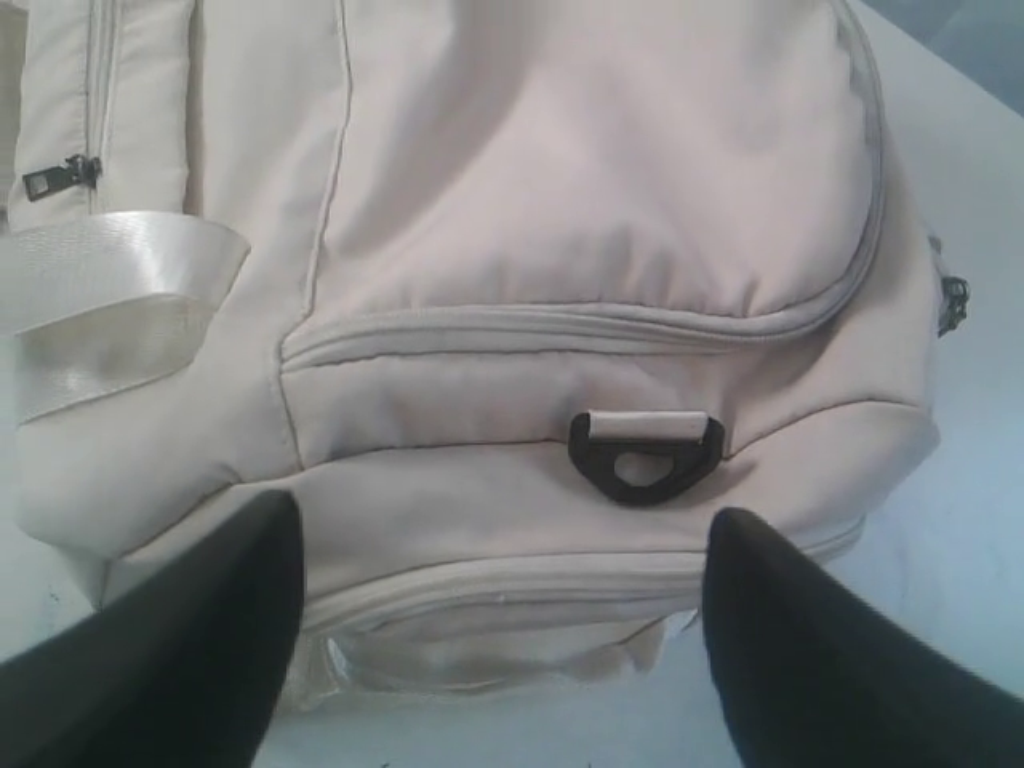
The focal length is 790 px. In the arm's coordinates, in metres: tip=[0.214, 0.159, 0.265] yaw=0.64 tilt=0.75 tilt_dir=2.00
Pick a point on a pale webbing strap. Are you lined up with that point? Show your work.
Pale webbing strap: pixel (112, 296)
Going straight down, the gripper lands at: (415, 608)
Gap right in the picture ≈ -0.114 m
Gap up in the picture ≈ 0.110 m
Picture right, in the arm's axes = (cos(yaw), sin(yaw)) = (cos(0.64), sin(0.64)) = (0.802, 0.597)
Picture up, in the arm's axes = (-sin(yaw), cos(yaw)) = (-0.597, 0.802)
Move = gap right · picture right + gap up · picture up = -0.114 · (0.802, 0.597) + 0.110 · (-0.597, 0.802) = (-0.157, 0.020) m
New position = tip + move = (0.214, 0.159) + (-0.157, 0.020) = (0.057, 0.179) m
Distance to move = √((-0.157)² + 0.020²) = 0.158 m
Lined up (within 0.02 m)? 0.158 ≥ 0.02, so no
